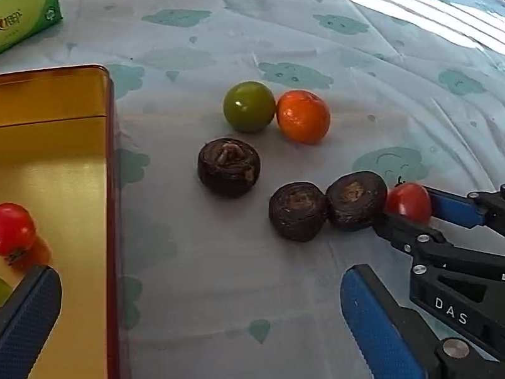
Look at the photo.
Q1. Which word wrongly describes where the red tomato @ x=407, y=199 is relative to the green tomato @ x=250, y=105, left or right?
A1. Left.

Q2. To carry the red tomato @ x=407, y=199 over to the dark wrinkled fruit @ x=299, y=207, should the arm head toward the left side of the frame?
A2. Yes.

